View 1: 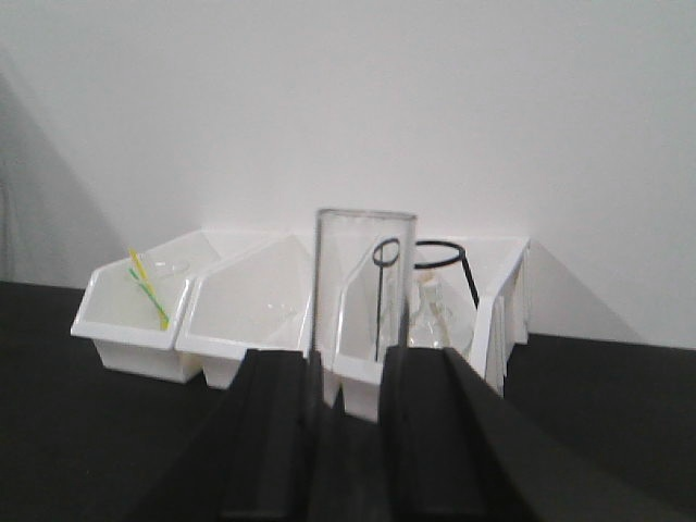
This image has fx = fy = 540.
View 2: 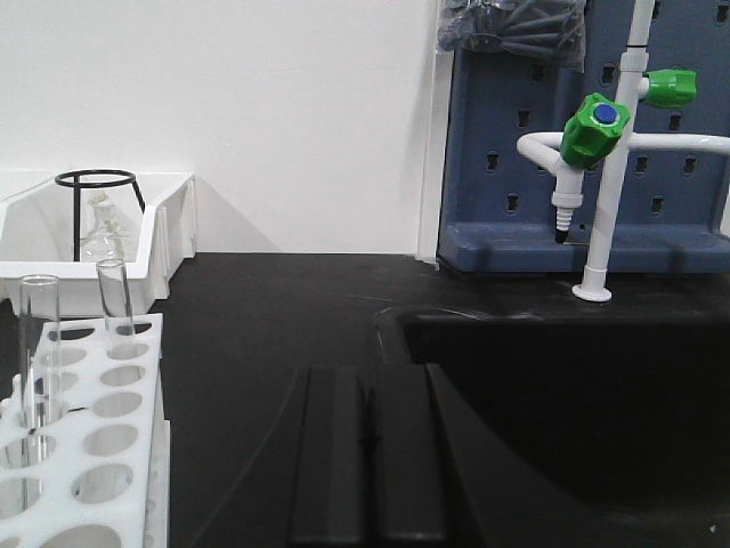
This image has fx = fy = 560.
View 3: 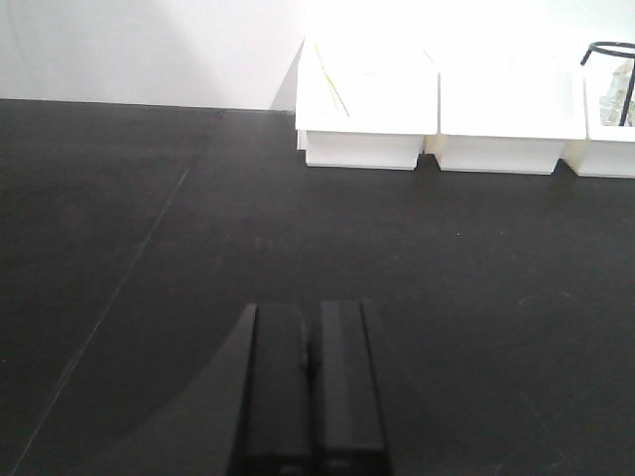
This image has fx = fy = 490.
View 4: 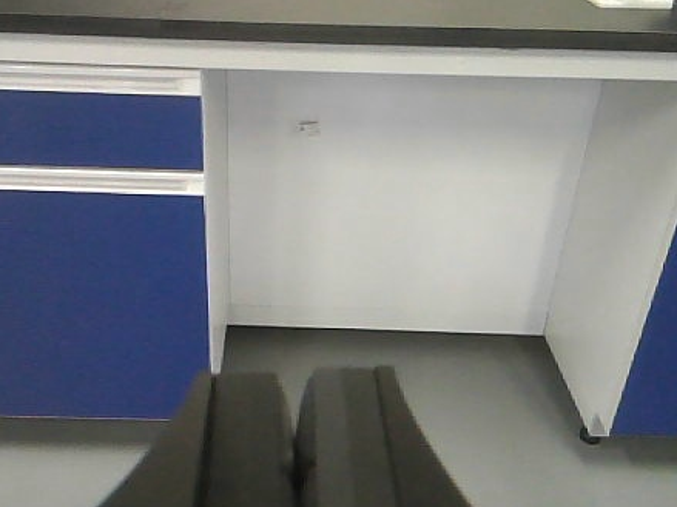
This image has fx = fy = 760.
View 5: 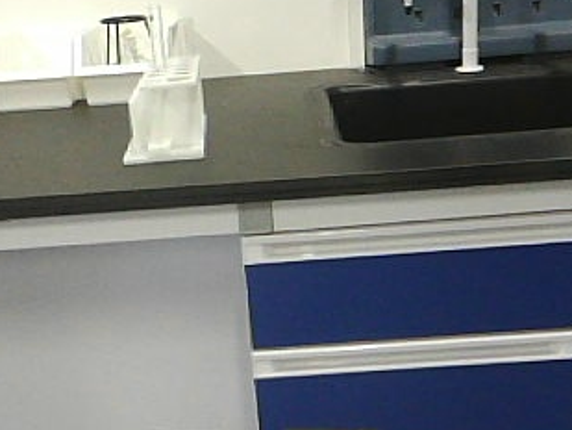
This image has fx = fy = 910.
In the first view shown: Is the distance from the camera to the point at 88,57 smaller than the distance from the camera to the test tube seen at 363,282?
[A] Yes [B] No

[B] No

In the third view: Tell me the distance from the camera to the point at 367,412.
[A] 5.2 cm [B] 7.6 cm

[B] 7.6 cm

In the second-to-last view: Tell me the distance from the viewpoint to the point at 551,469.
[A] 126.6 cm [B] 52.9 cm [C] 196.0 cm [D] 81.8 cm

[A] 126.6 cm

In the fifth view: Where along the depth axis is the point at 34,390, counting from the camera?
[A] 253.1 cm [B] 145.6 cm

[B] 145.6 cm

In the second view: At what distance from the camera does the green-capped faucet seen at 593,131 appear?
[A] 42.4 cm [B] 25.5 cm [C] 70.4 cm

[A] 42.4 cm

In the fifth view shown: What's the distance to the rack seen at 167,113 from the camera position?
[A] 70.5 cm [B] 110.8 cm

[B] 110.8 cm

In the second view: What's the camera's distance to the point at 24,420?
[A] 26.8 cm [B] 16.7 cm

[A] 26.8 cm

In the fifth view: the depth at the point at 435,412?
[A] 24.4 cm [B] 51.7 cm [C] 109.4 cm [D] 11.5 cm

[C] 109.4 cm

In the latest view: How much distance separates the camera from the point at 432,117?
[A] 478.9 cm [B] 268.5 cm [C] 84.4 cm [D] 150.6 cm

[D] 150.6 cm

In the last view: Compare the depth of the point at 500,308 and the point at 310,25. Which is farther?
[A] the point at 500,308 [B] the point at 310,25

[B] the point at 310,25

